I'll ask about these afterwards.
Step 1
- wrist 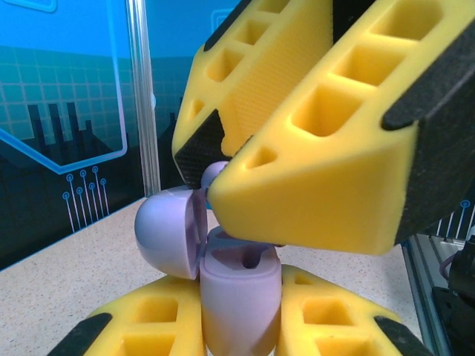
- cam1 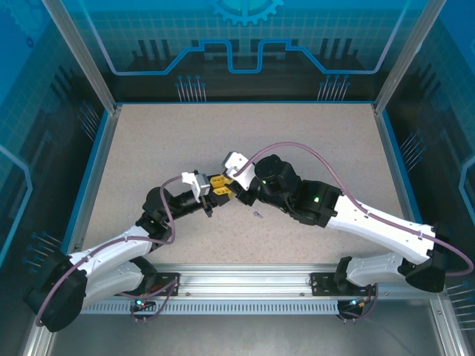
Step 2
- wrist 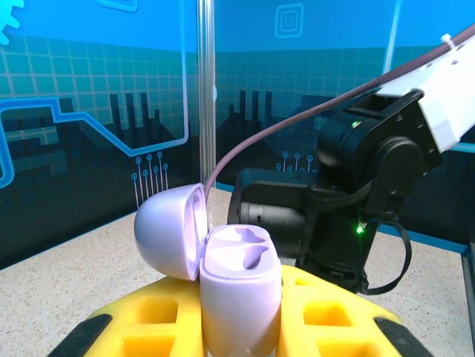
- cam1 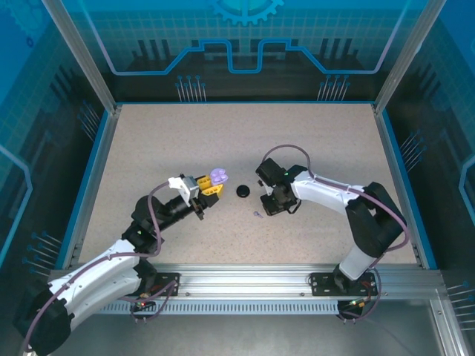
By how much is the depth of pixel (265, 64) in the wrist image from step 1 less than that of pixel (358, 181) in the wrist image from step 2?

13 centimeters

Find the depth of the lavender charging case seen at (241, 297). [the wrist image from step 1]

approx. 6 centimeters

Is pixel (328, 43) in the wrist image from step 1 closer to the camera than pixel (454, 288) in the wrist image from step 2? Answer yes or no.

yes

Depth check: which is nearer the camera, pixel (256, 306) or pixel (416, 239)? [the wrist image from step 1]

pixel (256, 306)

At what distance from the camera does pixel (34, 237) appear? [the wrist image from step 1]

approx. 62 centimeters

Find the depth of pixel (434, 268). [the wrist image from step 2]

approx. 54 centimeters

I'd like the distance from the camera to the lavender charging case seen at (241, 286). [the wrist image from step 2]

approx. 6 centimeters

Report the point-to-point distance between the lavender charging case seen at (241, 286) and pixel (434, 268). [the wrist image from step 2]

approx. 62 centimeters

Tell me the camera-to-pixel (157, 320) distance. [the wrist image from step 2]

approx. 7 centimeters

